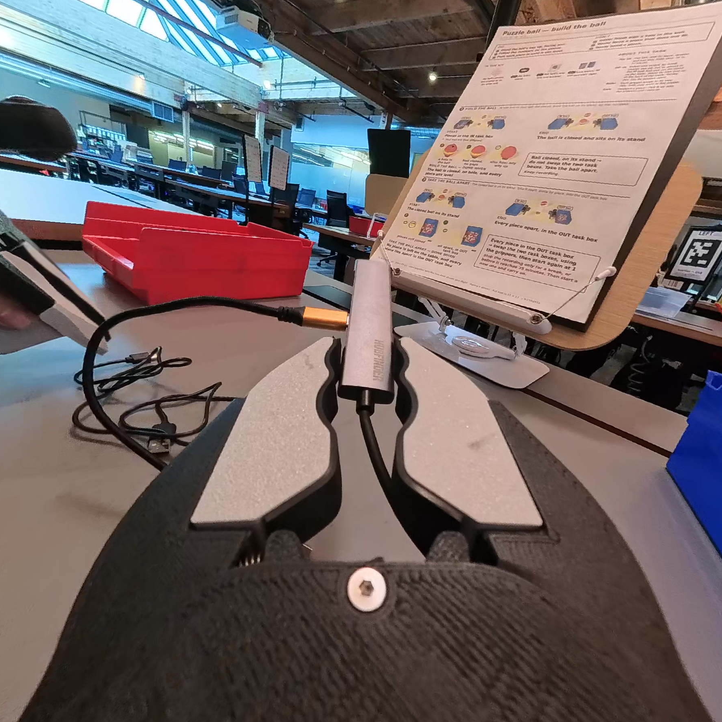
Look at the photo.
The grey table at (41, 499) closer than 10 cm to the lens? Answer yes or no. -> No.
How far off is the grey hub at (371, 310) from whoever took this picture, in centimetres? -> 15.9 cm.
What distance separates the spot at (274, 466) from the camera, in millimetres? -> 74 mm.
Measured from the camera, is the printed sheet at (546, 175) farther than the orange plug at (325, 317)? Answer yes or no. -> Yes.
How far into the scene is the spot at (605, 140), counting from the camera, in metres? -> 0.380 m.
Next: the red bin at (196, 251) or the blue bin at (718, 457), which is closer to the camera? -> The blue bin.
